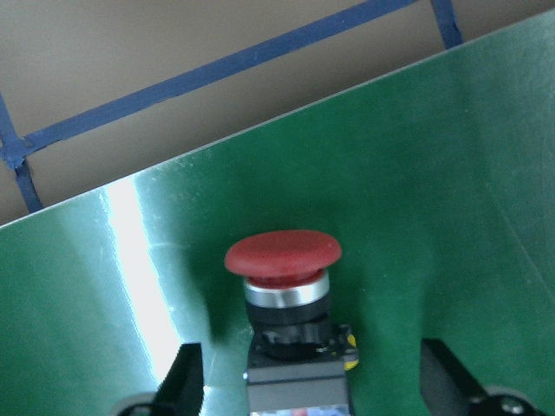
> Can you measure the spot at pixel x=10, y=344 to the spot at pixel x=469, y=204? In millimeters, please. Say it as you would aloud.
One hundred eighty-nine millimetres
> Can you measure the spot at pixel x=510, y=222 to the spot at pixel x=55, y=295? In millimeters, please. Say it as you would aloud.
One hundred seventy-nine millimetres
> Can you measure the spot at pixel x=47, y=113 to the spot at pixel x=110, y=354? In millimeters, please. Say it as you would aloud.
One hundred thirty-nine millimetres
> How far from the camera would you say the spot at pixel x=55, y=295 is? In millimeters, please. Say it as you would aloud.
One hundred sixty millimetres
> closer one? the spot at pixel x=47, y=113 / the spot at pixel x=110, y=354
The spot at pixel x=110, y=354
> Can you tell how far the spot at pixel x=510, y=222 is from the camera? In millimeters, please. Say it as you would aloud.
One hundred fifty-three millimetres
> From where this photo was taken, how far away is the spot at pixel x=10, y=344? In millimeters, please. Say it as you would aloud.
One hundred sixty-two millimetres
